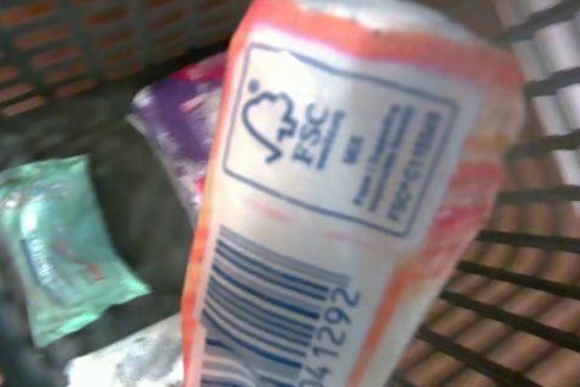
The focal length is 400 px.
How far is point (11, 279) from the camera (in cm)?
28.4
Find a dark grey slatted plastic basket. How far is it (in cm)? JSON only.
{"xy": [23, 50], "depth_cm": 21.7}
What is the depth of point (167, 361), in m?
0.277
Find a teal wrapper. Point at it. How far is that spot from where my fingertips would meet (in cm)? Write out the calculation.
Where the fingertips would meet: pixel (270, 333), depth ≈ 9.5 cm
Teal wrapper: pixel (37, 197), depth ≈ 25.3 cm
Forward = object depth − fingertip depth = 25.3 − 9.5 = 15.8 cm
Right of the fingertips ≈ -15.1 cm
Down from the fingertips ≈ -3.0 cm
Straight-line distance = √(forward² + right² + down²) = √(15.8² + (-15.1)² + (-3.0)²) = 22.1 cm
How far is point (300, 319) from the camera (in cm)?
6.9
